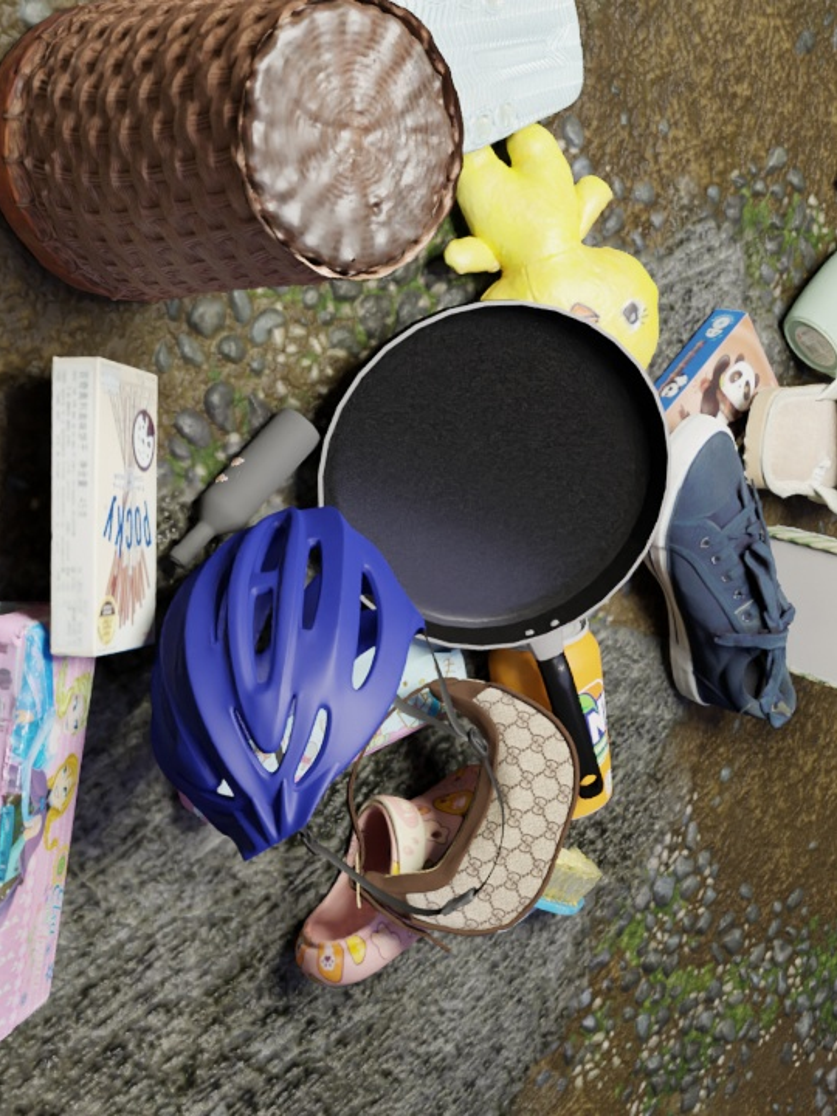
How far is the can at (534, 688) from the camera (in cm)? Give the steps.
Opposite edges: (522, 649), (581, 818)
Physical span across the view ≈ 12.8 cm
Span in the image = √((581 - 522)² + (818 - 649)²) = 179 px
Focal length ≈ 1420 px
Distance = focal length × physical span / span in the image = 1420 × 12.8 / 179 = 101.5 cm
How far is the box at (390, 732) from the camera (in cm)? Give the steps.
Opposite edges: (177, 797), (462, 655)
Physical span across the view ≈ 20.3 cm
Span in the image = √((462 - 177)² + (797 - 655)²) = 318 px
Distance = focal length × physical span / span in the image = 1420 × 20.3 / 318 = 90.6 cm
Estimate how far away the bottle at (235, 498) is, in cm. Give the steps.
Opposite edges: (307, 419), (175, 562)
Physical span across the view ≈ 11.3 cm
Span in the image = √((307 - 175)² + (562 - 419)²) = 195 px
Distance = focal length × physical span / span in the image = 1420 × 11.3 / 195 = 82.3 cm
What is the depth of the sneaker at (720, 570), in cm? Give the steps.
Opposite edges: (704, 413), (769, 724)
Physical span across the view ≈ 24.0 cm
Span in the image = √((769 - 704)² + (724 - 413)²) = 318 px
Distance = focal length × physical span / span in the image = 1420 × 24.0 / 318 = 107.2 cm
